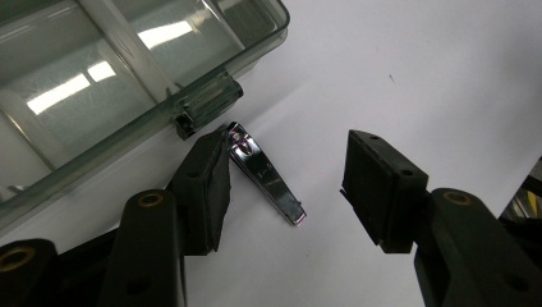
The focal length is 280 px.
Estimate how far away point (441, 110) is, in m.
0.178
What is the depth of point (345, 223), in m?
0.146
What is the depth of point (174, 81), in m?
0.123
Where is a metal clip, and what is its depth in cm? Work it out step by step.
Pixel: (247, 155)
Edge pixels: (254, 182), (273, 167)
Span in pixels = sqrt((273 - 254)^2 + (182 - 167)^2) = 24 px
Actual span ≈ 1.1 cm
Depth = focal length * actual span / span in pixels = 280 * 1.1 / 24 = 12.8 cm
